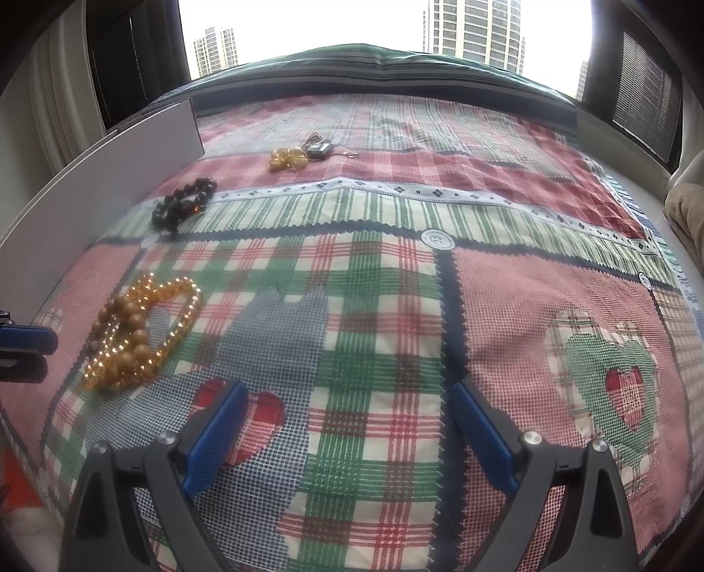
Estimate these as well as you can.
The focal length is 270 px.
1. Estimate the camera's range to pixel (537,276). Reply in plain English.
I'd estimate 151 mm.
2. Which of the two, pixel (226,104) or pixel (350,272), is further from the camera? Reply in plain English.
My answer is pixel (226,104).
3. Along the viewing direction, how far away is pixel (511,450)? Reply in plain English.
Maybe 62 mm.
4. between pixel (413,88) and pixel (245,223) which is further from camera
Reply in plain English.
Pixel (413,88) sits farther back.
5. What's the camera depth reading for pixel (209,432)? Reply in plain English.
74 mm or so.
